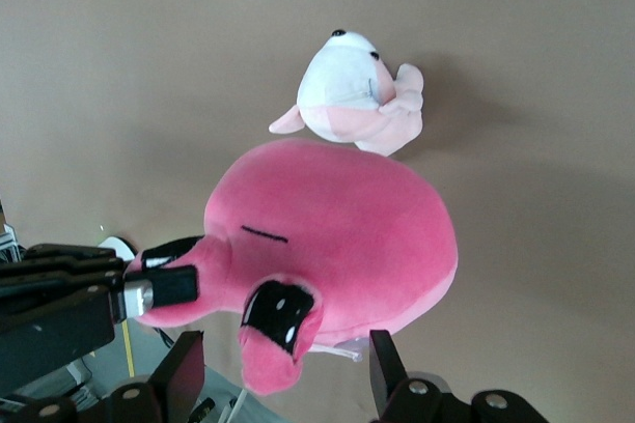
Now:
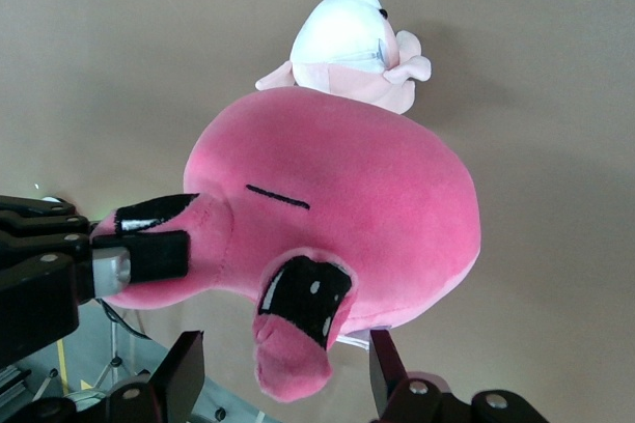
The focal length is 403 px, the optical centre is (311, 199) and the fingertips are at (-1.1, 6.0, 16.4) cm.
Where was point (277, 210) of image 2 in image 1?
[263, 245]
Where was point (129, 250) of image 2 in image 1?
[151, 281]
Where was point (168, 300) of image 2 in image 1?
[184, 319]
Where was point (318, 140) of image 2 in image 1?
[295, 186]
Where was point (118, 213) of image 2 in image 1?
[144, 254]
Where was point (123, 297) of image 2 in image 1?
[149, 317]
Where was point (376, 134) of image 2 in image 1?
[345, 176]
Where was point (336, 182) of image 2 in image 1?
[308, 220]
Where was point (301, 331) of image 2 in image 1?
[266, 337]
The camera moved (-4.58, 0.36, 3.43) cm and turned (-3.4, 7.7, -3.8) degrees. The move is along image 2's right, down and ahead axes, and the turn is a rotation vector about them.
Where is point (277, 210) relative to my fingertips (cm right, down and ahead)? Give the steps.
Match in image 1: (263, 245)
Lens distortion: small
Corrected for the turn = (263, 245) rotated by (3.4, -7.7, 3.8) degrees = (205, 217)
Parallax in x = 205 − 277 = -72 px
Pixels from centre = 205 − 311 = -106 px
Depth = (focal length × move right − pixels from centre × move ahead) ÷ parallax = (403 × (-4.58) − (-106) × 3.43) ÷ (-72) = (-1845.74 − (-363.58)) ÷ (-72) = -1482.16 ÷ (-72) = 20.6 cm
Right of the camera = (x − centre x) × depth ÷ focal length = (277 − 311) × 20.6 ÷ 403 = -1.7 cm
Down from the camera = (y − centre y) × depth ÷ focal length = (210 − 199) × 20.6 ÷ 403 = 0.6 cm
From the fingertips = (right, down, depth) − fingertips = (-1.7, 0.6, 20.6) − (-1.1, 6.0, 16.4) = (-0.6, -5.4, 4.2) cm
Is that point where the fingertips would close? no
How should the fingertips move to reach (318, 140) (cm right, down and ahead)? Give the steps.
Match in image 1: (295, 186)
Lens distortion: small
Corrected for the turn = (295, 186) rotated by (3.4, -7.7, 3.8) degrees = (242, 159)
Parallax in x = 242 − 318 = -76 px
Pixels from centre = 242 − 311 = -69 px
Depth = (focal length × move right − pixels from centre × move ahead) ÷ parallax = (403 × (-4.58) − (-69) × 3.43) ÷ (-76) = (-1845.74 − (-236.67)) ÷ (-76) = -1609.07 ÷ (-76) = 21.2 cm
Right of the camera = (x − centre x) × depth ÷ focal length = (318 − 311) × 21.2 ÷ 403 = 0.4 cm
Down from the camera = (y − centre y) × depth ÷ focal length = (140 − 199) × 21.2 ÷ 403 = -3.1 cm
From the fingertips = (right, down, depth) − fingertips = (0.4, -3.1, 21.2) − (-1.1, 6.0, 16.4) = (1.5, -9.1, 4.8) cm
Is that point where the fingertips would close? no
